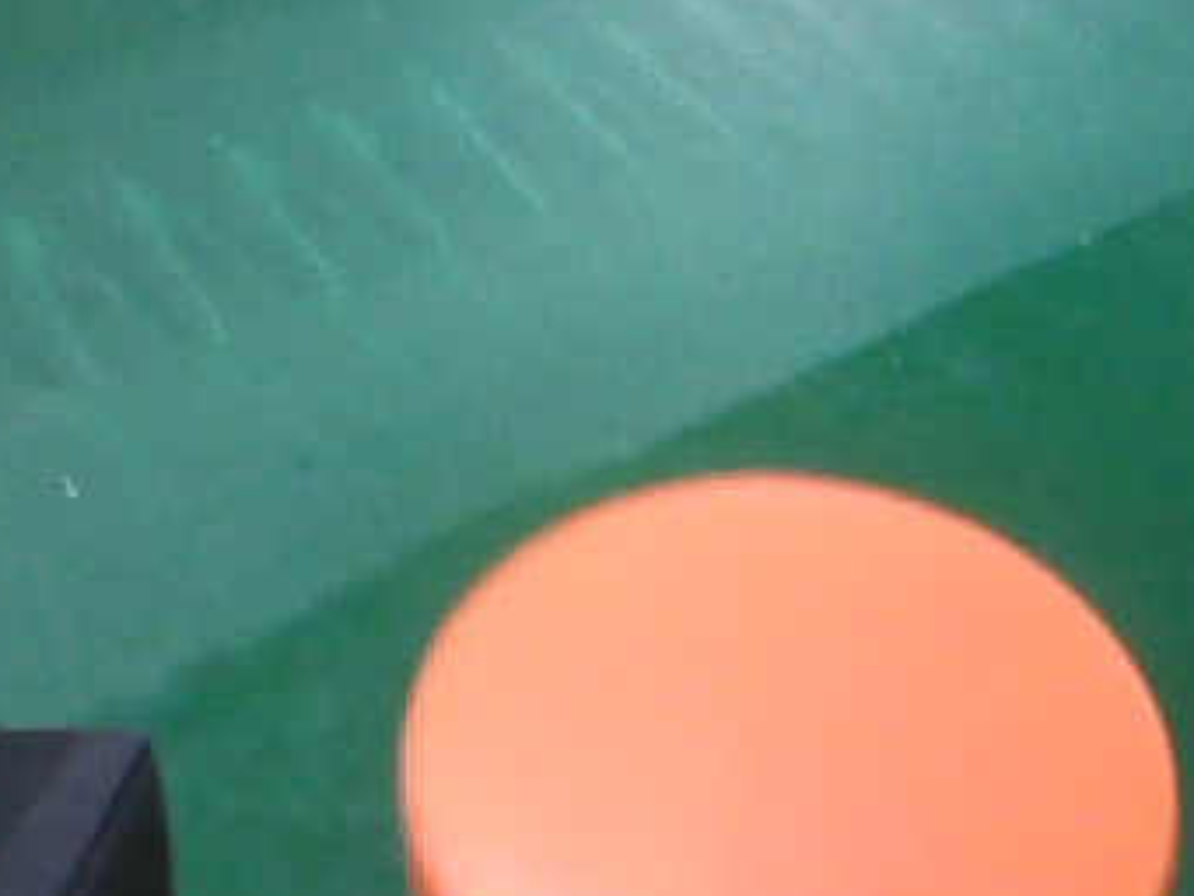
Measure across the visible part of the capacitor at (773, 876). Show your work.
Physical size ≈ 4.1 cm
Edge pixels: (411, 876), (1174, 876)
Size in the image = 1174 - 411 = 763 px
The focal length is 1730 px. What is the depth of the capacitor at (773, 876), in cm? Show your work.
Distance = focal length × physical size / size in the image = 1730 × 4.1 / 763 = 9.3 cm
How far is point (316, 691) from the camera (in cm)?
20.3
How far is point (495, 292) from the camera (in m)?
0.27
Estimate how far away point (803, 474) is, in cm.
23.7
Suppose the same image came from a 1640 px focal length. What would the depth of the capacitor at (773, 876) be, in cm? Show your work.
Distance = focal length × physical size / size in the image = 1640 × 4.1 / 763 = 8.8 cm
